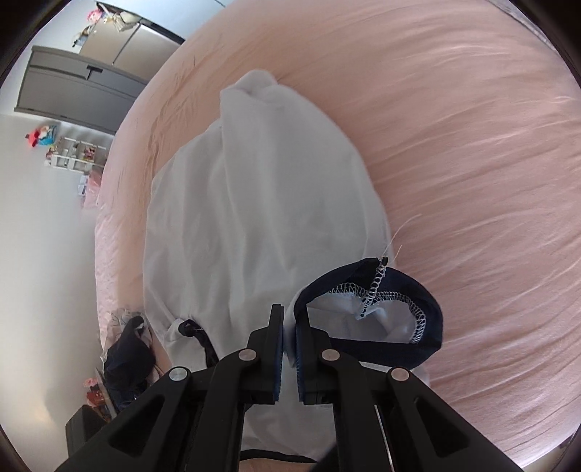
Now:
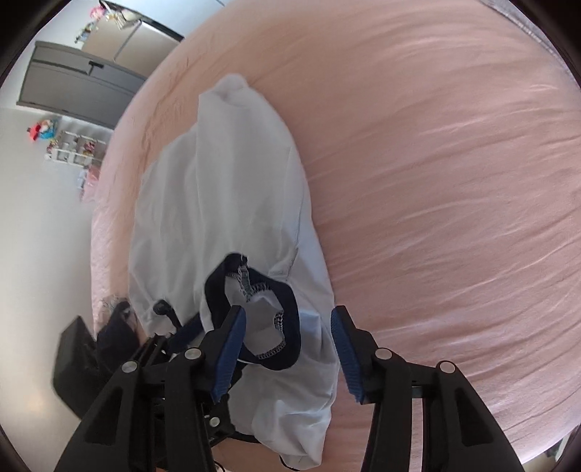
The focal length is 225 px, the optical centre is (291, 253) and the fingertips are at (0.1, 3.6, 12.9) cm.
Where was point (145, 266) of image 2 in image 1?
[163, 280]
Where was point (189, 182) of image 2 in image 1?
[215, 186]
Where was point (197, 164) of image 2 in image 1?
[226, 165]
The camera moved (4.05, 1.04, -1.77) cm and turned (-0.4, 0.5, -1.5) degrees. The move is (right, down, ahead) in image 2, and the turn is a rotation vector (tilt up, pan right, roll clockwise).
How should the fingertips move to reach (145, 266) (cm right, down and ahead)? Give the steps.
In image 1: (163, 280)
Lens distortion: too large to triangulate
Estimated depth: about 25.5 cm
Right of the camera: about -19.6 cm
Down from the camera: about 1.8 cm
Offset = (right, down, depth) - fingertips = (-19.6, 1.8, 25.5) - (0.1, 3.6, 12.9) = (-19.7, -1.8, 12.6) cm
Would the fingertips close on that exact spot? no
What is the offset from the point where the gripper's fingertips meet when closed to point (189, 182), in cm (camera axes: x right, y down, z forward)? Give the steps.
In image 1: (215, 186)
Lens distortion: too large to triangulate
Estimated depth: about 24.6 cm
Right of the camera: about -12.4 cm
Down from the camera: about -8.6 cm
Offset = (right, down, depth) - fingertips = (-12.4, -8.6, 24.6) - (0.1, 3.6, 12.9) = (-12.5, -12.2, 11.7) cm
Would the fingertips close on that exact spot? no
